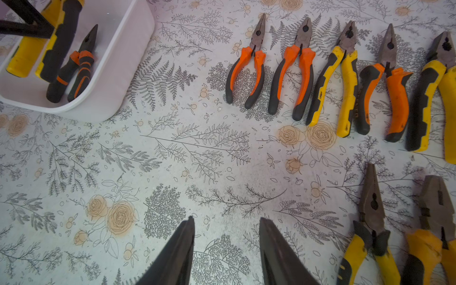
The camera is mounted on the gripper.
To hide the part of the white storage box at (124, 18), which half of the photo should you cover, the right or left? left
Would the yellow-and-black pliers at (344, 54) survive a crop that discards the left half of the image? yes
